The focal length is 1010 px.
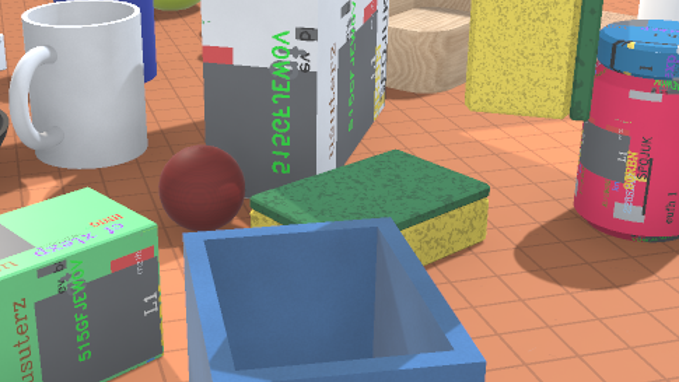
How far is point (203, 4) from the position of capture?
50.0 cm

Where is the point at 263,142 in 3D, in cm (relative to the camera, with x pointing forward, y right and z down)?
(52.1, -3.9, -2.5)

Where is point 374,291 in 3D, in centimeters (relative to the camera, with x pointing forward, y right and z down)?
(35.2, 1.2, 3.5)

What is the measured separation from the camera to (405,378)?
0.872 ft

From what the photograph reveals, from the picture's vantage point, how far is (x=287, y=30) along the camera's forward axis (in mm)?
494

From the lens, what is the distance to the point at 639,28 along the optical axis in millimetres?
492

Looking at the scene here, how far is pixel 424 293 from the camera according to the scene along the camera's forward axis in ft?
0.990

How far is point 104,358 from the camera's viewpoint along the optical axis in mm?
373

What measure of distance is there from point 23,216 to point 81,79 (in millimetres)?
191

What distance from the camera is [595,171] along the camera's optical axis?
0.496 meters

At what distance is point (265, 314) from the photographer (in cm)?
34.6

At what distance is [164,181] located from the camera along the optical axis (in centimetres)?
48.1

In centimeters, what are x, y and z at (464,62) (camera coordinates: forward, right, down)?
(72.2, 8.7, -9.1)

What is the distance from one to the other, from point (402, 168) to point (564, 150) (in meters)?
0.150
